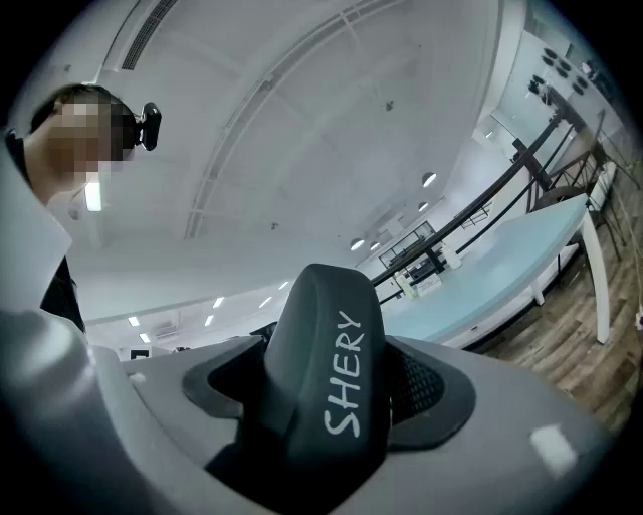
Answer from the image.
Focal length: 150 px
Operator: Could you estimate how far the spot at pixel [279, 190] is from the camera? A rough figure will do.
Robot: Close to 317 centimeters.
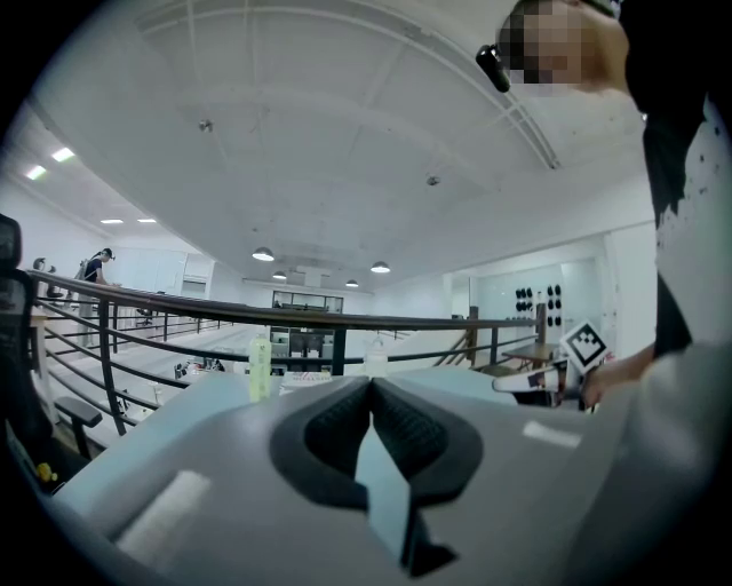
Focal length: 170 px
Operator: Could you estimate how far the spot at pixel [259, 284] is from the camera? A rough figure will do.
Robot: Close to 664 centimeters.
